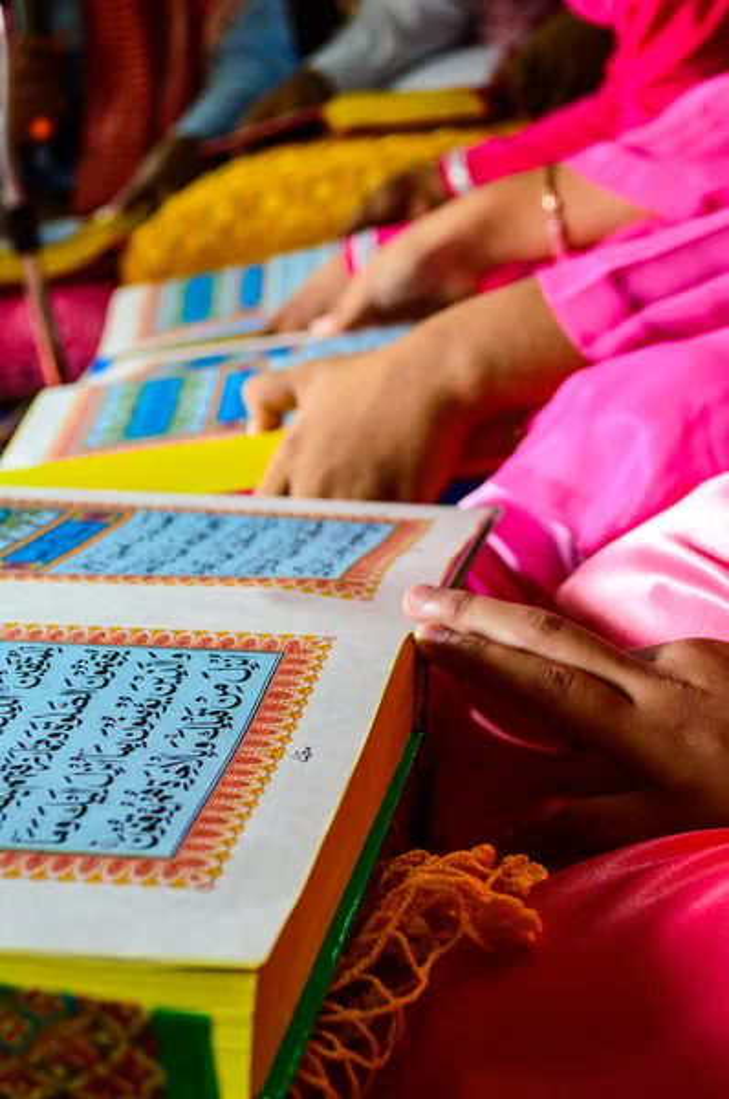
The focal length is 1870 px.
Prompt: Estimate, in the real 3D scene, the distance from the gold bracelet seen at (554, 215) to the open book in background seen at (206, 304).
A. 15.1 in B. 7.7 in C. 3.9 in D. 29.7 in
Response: A

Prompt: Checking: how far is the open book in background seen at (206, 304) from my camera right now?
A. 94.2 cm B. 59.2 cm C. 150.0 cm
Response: C

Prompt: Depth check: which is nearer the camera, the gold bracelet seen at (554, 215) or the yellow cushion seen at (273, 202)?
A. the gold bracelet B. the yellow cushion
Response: A

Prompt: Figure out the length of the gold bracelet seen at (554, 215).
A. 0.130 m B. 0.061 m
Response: B

